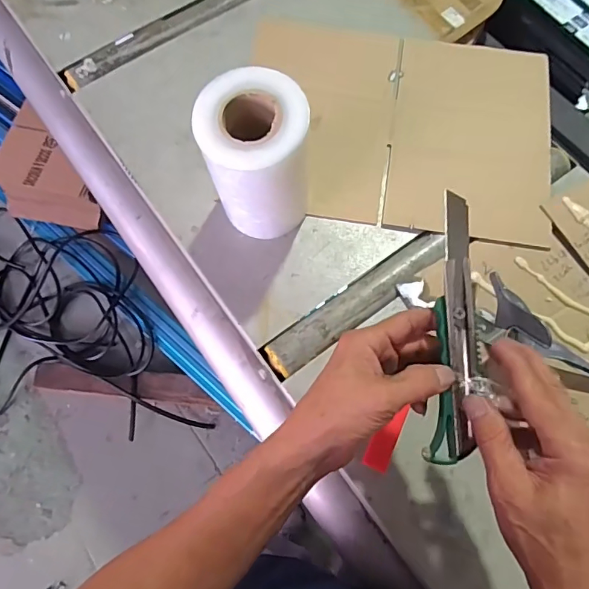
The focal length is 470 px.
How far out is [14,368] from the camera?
1.491m

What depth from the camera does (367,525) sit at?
51.7 centimetres

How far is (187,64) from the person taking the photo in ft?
2.121

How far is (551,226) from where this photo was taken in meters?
0.555

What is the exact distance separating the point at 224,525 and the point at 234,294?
267 millimetres

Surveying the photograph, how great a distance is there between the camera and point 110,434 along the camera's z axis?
140.0 cm

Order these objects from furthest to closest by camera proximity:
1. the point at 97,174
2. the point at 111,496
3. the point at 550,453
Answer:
the point at 111,496
the point at 97,174
the point at 550,453

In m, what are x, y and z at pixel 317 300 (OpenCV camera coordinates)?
(0.026, 0.007, 0.531)

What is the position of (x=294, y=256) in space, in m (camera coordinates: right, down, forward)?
(0.000, -0.044, 0.548)

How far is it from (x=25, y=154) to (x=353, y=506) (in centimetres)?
136.0

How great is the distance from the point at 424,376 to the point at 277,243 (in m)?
0.276

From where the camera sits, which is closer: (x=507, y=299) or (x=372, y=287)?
(x=507, y=299)

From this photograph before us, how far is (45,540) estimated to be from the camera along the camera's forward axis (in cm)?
131.4

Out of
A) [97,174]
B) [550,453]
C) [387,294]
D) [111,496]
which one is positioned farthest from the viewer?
[111,496]

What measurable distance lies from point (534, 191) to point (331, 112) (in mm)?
269

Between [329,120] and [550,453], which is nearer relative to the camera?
[550,453]

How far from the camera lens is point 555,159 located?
59.0cm

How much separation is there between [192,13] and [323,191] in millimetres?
348

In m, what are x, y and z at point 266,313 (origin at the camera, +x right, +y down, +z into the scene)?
(-0.031, 0.021, 0.527)

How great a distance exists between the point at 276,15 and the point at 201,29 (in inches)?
4.28

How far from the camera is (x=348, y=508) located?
0.526 meters

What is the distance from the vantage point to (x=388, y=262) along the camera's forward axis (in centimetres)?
54.6

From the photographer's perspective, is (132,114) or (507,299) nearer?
(507,299)
